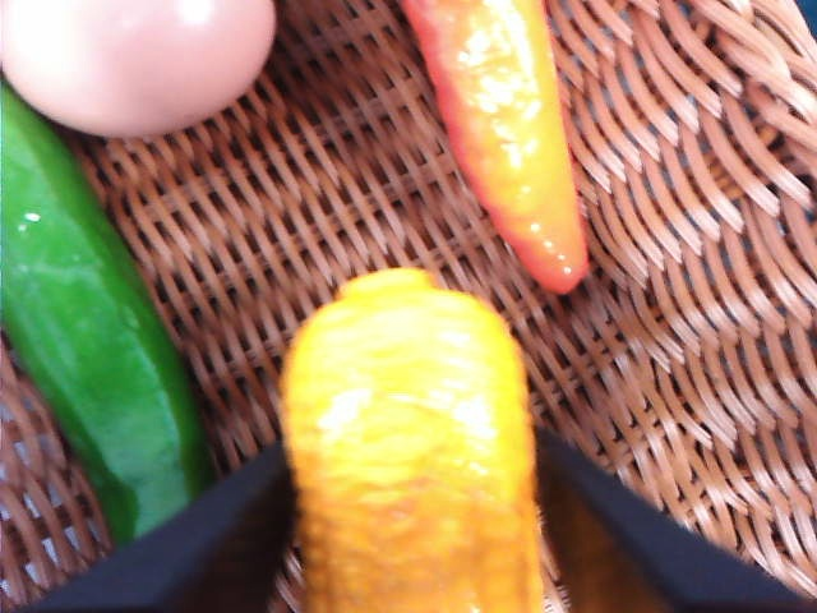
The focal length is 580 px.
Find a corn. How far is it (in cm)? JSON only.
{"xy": [409, 436], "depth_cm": 9.2}
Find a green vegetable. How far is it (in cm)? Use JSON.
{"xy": [89, 370], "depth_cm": 12.6}
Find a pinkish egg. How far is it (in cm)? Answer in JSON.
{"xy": [129, 58], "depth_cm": 12.2}
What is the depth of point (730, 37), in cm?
10.1
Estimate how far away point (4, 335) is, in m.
0.13
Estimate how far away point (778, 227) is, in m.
0.11
